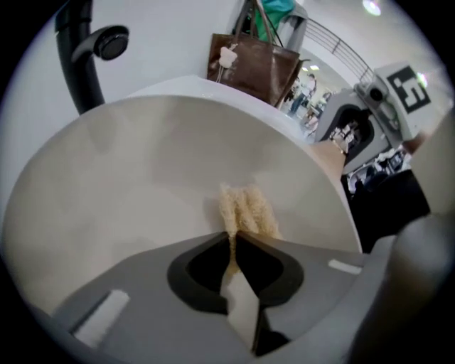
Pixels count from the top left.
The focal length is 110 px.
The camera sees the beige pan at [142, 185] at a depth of 0.106 metres.
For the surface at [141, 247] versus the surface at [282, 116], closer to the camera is the surface at [141, 247].
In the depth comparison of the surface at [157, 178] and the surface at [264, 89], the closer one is the surface at [157, 178].
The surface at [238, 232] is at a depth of 0.102 metres.
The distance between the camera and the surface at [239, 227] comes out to 0.111 metres.
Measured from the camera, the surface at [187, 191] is 0.118 metres away.
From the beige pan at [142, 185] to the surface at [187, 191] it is 0.056 metres.
